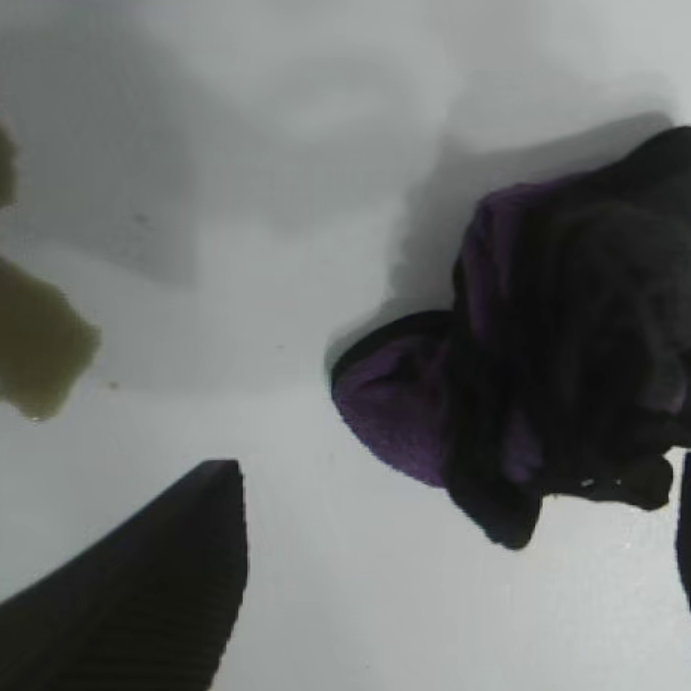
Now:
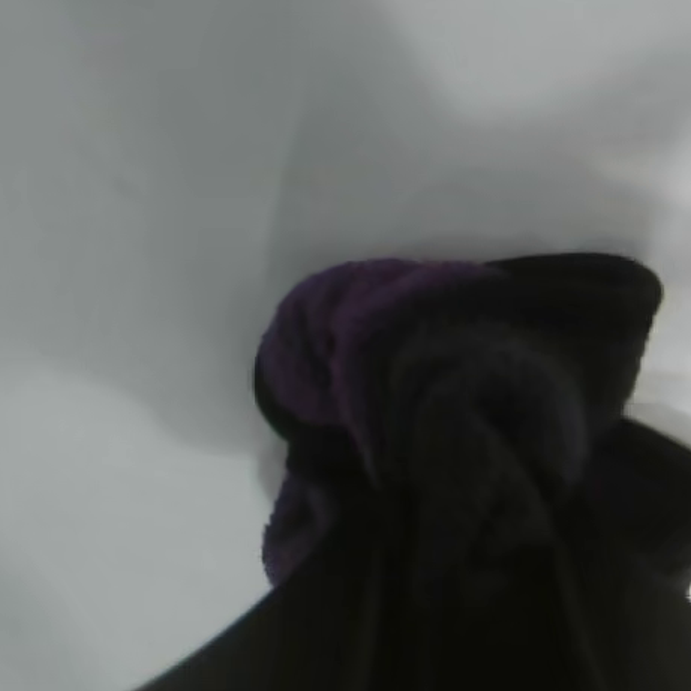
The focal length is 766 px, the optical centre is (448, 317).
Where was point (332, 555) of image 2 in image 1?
on the gripper
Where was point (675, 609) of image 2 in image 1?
on the gripper
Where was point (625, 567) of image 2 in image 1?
on the gripper
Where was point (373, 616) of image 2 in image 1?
on the gripper
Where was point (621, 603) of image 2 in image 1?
on the gripper
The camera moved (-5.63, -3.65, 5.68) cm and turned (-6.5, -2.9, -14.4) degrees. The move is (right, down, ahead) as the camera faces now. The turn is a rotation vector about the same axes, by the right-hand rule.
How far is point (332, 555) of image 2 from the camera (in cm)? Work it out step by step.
Same point in image 1: it moves with the camera, so can't triangulate
Estimated depth ~ 8.8 cm
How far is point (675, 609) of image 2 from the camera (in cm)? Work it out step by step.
Same point in image 1: it moves with the camera, so can't triangulate
Estimated depth ~ 7.7 cm
